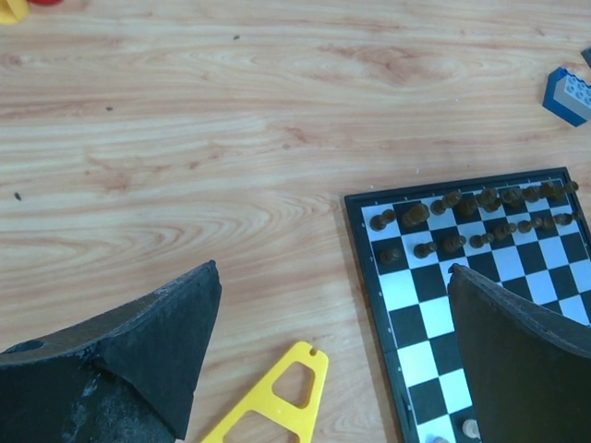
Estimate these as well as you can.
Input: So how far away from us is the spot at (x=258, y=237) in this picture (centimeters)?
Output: 39.5 centimeters
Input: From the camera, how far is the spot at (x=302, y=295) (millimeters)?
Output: 389 millimeters
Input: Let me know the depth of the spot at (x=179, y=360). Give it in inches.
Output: 4.5 inches
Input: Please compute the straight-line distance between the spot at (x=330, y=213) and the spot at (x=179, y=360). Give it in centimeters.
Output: 31.5 centimeters
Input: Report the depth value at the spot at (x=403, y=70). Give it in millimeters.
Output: 491 millimeters
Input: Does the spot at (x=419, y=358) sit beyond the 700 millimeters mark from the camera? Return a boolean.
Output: false
